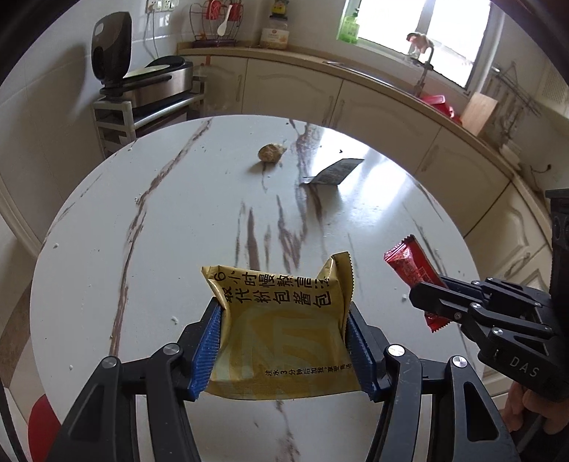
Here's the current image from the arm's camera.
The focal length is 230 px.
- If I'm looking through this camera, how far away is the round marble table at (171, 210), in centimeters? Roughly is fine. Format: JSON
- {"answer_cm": 29}
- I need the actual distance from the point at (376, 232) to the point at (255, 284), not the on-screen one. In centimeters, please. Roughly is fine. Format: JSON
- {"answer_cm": 27}
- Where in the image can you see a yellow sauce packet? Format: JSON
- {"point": [282, 328]}
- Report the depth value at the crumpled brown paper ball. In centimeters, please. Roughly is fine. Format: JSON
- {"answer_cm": 38}
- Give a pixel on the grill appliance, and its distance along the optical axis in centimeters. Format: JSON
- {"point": [149, 85], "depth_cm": 67}
